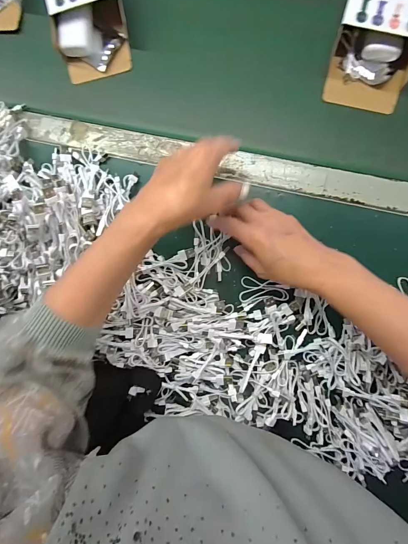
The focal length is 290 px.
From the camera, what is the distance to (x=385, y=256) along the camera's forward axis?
14.98 inches

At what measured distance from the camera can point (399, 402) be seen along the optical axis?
355mm

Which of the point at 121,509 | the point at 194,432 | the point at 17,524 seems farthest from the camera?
the point at 194,432

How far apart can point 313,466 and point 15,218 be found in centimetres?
41.6

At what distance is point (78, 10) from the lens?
14.21 inches

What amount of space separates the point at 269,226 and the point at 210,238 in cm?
9.5

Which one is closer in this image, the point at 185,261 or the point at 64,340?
the point at 64,340

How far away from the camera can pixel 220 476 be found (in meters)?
0.28

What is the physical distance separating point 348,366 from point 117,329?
29.9 cm

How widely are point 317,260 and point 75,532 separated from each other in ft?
0.91

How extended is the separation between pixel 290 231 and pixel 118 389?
30.2cm

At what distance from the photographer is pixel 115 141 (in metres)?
0.41

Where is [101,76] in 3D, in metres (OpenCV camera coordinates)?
(-0.149, -0.287, 0.400)

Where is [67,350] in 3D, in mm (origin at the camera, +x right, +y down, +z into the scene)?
(-128, 72, 279)

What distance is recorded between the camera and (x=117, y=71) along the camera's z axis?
401mm

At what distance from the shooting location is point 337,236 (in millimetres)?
384

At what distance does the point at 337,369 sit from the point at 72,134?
1.593 ft

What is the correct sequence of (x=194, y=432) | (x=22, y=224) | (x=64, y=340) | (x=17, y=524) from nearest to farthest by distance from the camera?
(x=17, y=524) → (x=64, y=340) → (x=194, y=432) → (x=22, y=224)

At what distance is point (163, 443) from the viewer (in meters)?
0.27

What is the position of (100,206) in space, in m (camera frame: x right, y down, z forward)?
(-0.131, -0.085, 0.362)

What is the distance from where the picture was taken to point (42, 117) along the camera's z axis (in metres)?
0.41

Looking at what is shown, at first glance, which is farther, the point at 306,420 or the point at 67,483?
the point at 306,420

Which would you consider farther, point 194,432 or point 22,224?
point 22,224
